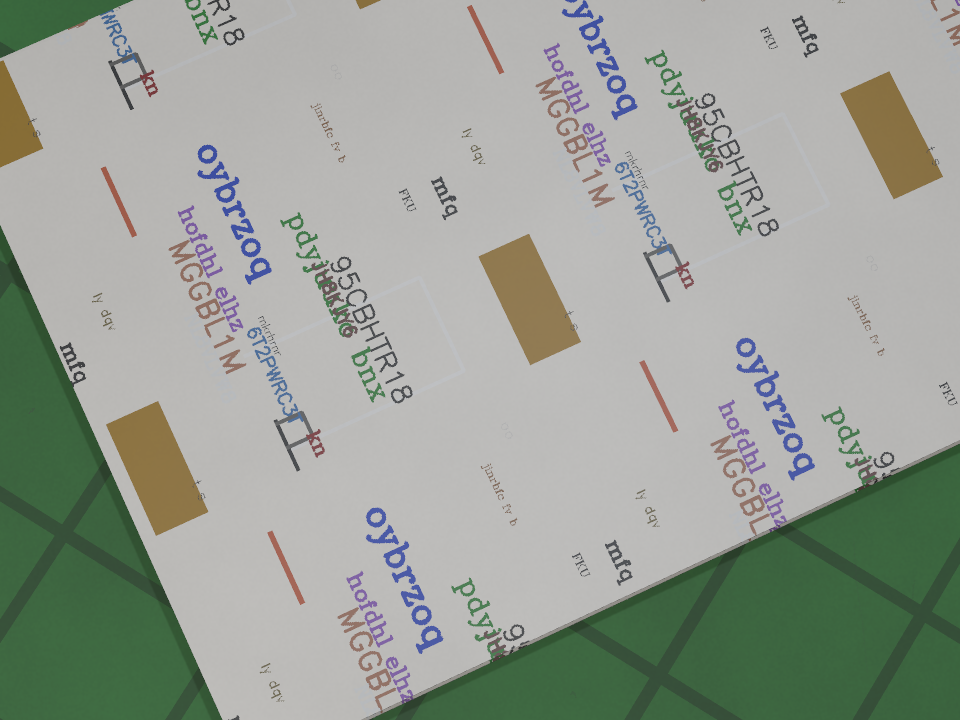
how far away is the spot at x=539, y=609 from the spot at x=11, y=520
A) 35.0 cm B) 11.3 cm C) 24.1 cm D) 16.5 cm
B) 11.3 cm
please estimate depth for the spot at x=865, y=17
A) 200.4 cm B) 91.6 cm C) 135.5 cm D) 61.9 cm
D) 61.9 cm
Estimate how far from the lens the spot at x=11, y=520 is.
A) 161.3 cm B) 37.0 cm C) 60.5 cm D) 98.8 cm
C) 60.5 cm
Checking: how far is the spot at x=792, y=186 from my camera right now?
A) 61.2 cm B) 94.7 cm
A) 61.2 cm
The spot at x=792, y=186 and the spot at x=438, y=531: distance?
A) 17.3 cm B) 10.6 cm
B) 10.6 cm
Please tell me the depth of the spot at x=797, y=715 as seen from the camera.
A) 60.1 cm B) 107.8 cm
A) 60.1 cm
